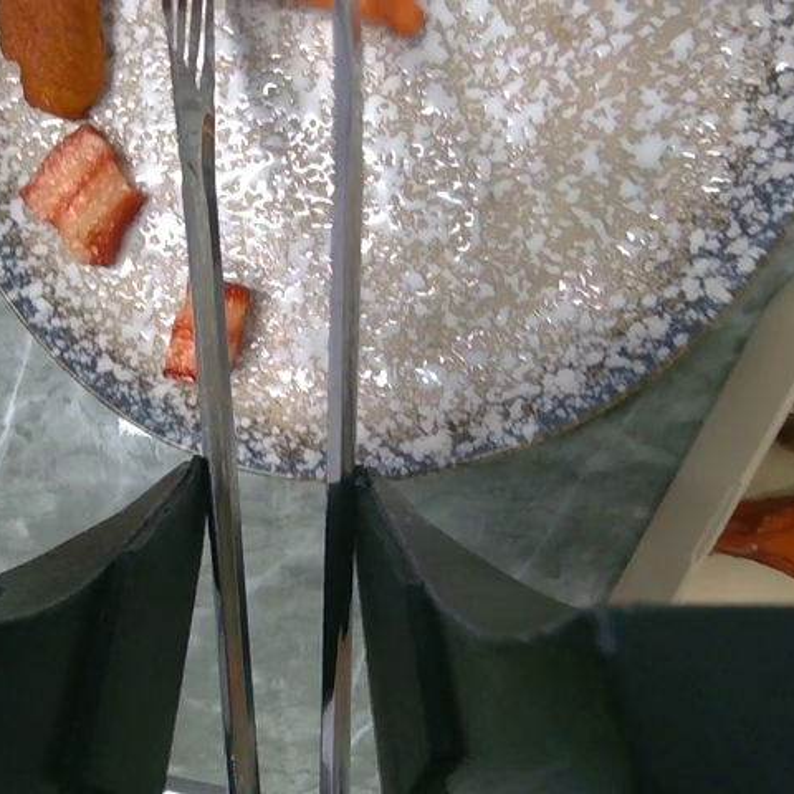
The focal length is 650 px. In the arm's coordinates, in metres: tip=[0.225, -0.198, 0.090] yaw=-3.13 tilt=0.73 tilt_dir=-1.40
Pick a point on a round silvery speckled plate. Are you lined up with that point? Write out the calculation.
Round silvery speckled plate: at (589, 166)
Going straight down, the gripper lands at: (319, 421)
Gap right in the picture ≈ 0.080 m
Gap up in the picture ≈ 0.080 m
Picture right, in the arm's axes = (cos(yaw), sin(yaw)) = (cos(-3.13), sin(-3.13)) = (-1.000, -0.012)
Picture up, in the arm's axes = (-sin(yaw), cos(yaw)) = (0.012, -1.000)
Move = gap right × picture right + gap up × picture up = 0.080 × (-1.000, -0.012) + 0.080 × (0.012, -1.000) = (-0.079, -0.081) m
New position = tip + move = (0.225, -0.198) + (-0.079, -0.081) = (0.146, -0.279) m
Length of the move = √((-0.079)² + (-0.081)²) = 0.113 m
Lined up (within 0.02 m)? 0.113 ≥ 0.02, so no
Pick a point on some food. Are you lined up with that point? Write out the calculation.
Food: at (78, 191)
Going straight down, the gripper lands at: (319, 421)
Gap right in the picture ≈ -0.080 m
Gap up in the picture ≈ 0.075 m
Picture right, in the arm's axes = (cos(yaw), sin(yaw)) = (cos(-3.13), sin(-3.13)) = (-1.000, -0.012)
Picture up, in the arm's axes = (-sin(yaw), cos(yaw)) = (0.012, -1.000)
Move = gap right × picture right + gap up × picture up = -0.080 × (-1.000, -0.012) + 0.075 × (0.012, -1.000) = (0.081, -0.074) m
New position = tip + move = (0.225, -0.198) + (0.081, -0.074) = (0.306, -0.272) m
Length of the move = √(0.081² + (-0.074)²) = 0.110 m
Lined up (within 0.02 m)? 0.110 ≥ 0.02, so no
